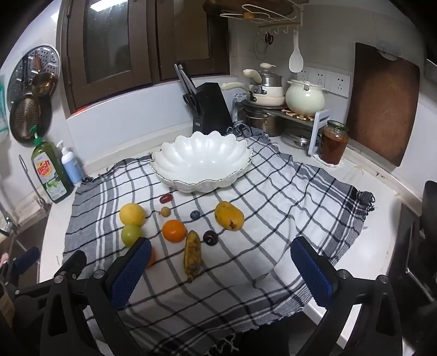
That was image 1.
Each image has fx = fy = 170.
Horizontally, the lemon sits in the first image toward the left.
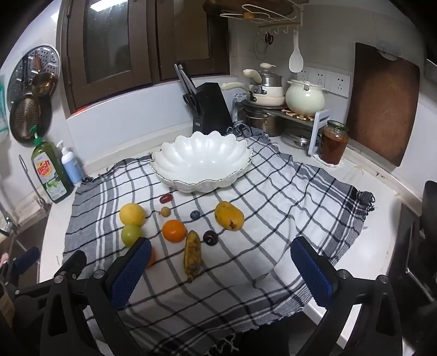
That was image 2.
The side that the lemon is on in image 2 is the left.
